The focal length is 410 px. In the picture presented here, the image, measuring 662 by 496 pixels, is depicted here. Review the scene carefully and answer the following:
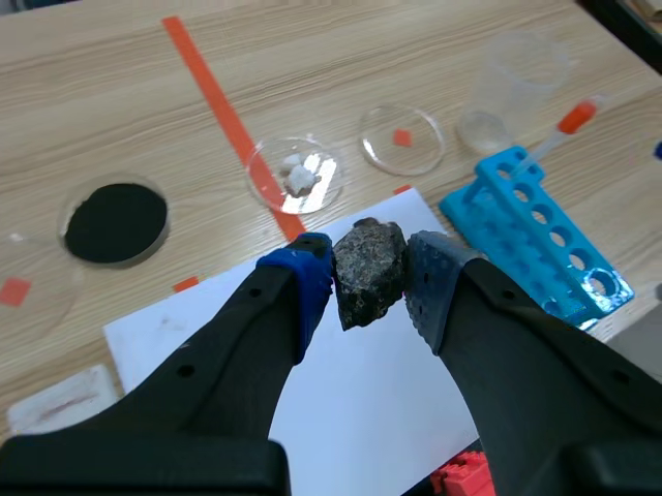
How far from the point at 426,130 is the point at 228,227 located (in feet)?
0.774

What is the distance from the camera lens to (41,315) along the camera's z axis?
302 millimetres

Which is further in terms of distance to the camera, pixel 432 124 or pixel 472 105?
pixel 432 124

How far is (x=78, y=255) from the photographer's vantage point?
32.3cm

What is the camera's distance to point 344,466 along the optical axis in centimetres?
28.3

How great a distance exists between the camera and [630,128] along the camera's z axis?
48.7cm

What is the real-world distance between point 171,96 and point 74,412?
0.306 metres

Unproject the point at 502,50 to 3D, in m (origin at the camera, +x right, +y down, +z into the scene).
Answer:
(0.159, -0.195, 0.382)

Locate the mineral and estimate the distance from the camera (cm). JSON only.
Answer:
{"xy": [369, 270], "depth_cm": 14.0}

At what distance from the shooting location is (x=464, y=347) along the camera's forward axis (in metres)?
0.113

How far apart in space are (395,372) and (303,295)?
221mm

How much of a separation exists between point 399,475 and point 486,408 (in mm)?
215

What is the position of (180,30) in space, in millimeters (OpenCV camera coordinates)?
(-176, -258, 461)

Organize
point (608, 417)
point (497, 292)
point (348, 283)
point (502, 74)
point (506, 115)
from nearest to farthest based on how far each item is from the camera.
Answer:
point (608, 417) → point (497, 292) → point (348, 283) → point (502, 74) → point (506, 115)

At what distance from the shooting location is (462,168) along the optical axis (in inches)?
16.57

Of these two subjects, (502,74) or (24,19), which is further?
(24,19)

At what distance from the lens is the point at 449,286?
11.7 centimetres

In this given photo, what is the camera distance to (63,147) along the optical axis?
0.371m
